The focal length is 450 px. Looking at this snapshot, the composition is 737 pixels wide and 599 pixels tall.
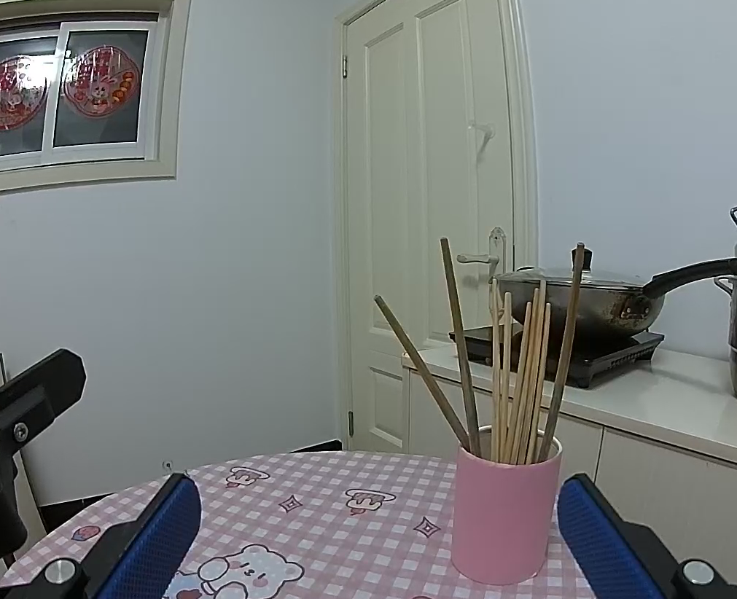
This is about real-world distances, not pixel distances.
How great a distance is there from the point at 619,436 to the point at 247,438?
1.562m

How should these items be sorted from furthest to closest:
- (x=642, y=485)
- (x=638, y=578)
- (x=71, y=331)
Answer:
1. (x=71, y=331)
2. (x=642, y=485)
3. (x=638, y=578)

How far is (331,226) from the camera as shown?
1.888 m

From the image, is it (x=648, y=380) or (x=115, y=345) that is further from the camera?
(x=115, y=345)

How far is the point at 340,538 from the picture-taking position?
1.183 feet

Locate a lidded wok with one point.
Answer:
(585, 299)

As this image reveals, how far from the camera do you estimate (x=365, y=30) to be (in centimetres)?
163.2

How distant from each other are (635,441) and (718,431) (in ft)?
0.348

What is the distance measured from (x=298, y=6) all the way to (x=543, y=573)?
2.164 m

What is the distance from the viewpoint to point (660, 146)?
0.798m

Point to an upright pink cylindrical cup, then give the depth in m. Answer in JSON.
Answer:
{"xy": [506, 512], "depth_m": 0.278}

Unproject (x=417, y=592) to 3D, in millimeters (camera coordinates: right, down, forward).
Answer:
(36, 218, 284)

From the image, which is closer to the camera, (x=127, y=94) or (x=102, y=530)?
(x=102, y=530)

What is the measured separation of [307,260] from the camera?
1840 millimetres

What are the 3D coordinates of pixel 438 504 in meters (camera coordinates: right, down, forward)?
(0.070, 0.203, 0.414)

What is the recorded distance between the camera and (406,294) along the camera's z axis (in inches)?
60.95

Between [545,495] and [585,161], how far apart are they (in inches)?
36.22

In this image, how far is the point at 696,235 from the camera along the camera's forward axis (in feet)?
2.466

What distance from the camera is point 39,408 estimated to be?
10.1 centimetres
